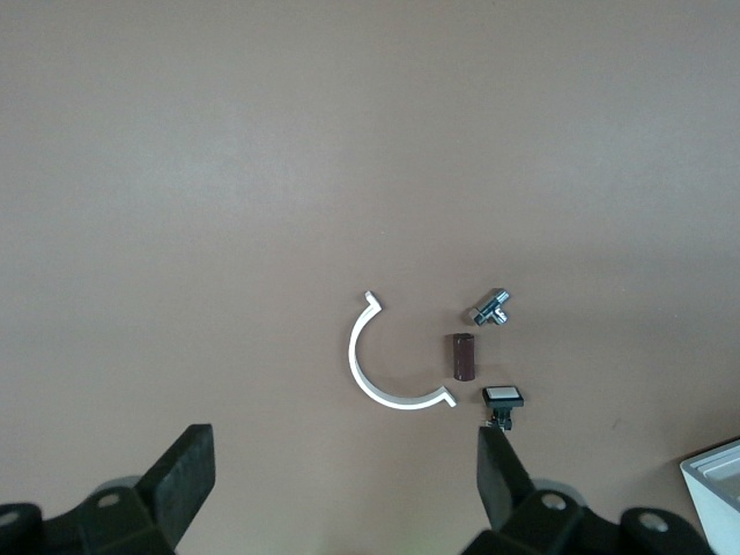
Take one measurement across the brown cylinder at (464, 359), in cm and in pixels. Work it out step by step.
Physical size ≈ 6.6 cm
Edge pixels: (464, 333), (464, 380)
Apparent size = 380 - 333 = 47 px
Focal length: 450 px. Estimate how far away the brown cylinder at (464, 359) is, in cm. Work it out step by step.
Depth = focal length * physical size / apparent size = 450 * 6.6 / 47 = 63.2 cm
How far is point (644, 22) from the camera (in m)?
0.56
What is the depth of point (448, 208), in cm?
60.2
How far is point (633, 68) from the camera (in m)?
0.57
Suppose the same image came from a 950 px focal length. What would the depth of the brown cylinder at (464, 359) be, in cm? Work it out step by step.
Depth = focal length * physical size / apparent size = 950 * 6.6 / 47 = 133.4 cm
